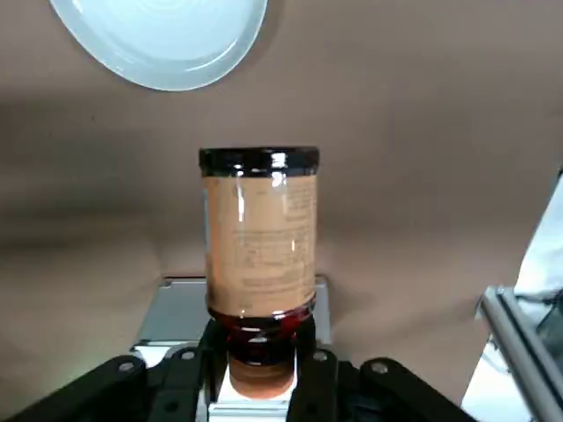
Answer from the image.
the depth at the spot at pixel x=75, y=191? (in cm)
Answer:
42.7
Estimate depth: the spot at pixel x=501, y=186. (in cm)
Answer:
39.4
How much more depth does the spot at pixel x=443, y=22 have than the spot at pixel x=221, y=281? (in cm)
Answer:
18.0
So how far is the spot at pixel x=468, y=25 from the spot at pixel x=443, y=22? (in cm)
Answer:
2.2
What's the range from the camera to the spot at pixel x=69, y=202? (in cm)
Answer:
43.8
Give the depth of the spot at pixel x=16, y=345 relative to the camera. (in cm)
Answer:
65.4
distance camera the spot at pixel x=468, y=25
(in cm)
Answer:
30.0
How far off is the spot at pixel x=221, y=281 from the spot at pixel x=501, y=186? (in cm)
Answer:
39.2
